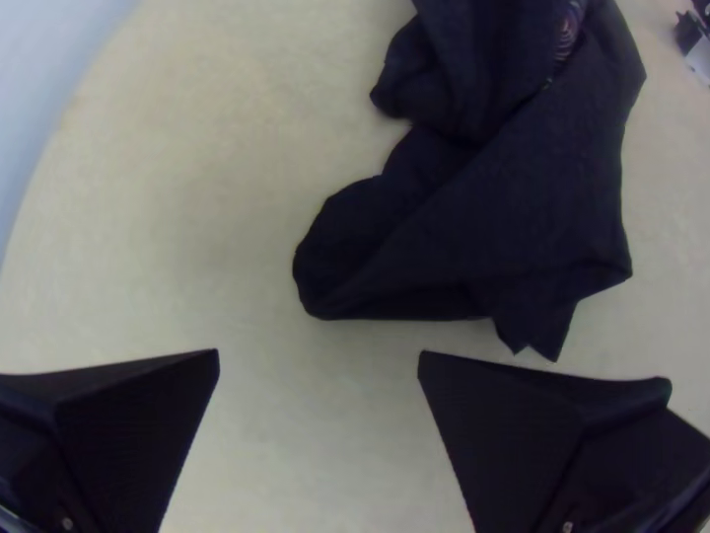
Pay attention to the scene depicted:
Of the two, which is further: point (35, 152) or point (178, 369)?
point (35, 152)

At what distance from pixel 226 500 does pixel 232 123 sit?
241mm

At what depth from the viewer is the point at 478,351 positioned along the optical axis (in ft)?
0.551

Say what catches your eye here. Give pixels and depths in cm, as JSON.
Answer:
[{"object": "t-shirt", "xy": [478, 217], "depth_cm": 13.1}]

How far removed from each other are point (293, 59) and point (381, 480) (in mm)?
272

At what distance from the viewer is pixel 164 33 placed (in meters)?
0.227

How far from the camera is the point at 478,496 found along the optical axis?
0.220 ft

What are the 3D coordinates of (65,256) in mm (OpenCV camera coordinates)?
(-224, -10, 194)

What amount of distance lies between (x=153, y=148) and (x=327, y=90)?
5.12 inches

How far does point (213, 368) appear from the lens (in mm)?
98

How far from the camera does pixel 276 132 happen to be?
19.6 centimetres

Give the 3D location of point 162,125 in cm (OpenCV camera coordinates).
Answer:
(-13.8, -10.5, 20.5)

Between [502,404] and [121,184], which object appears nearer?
[502,404]

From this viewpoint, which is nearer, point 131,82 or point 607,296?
point 607,296

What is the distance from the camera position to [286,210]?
187mm

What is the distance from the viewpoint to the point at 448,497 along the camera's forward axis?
0.508 ft

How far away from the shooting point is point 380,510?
0.156 m

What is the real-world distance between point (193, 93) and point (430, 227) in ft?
0.652
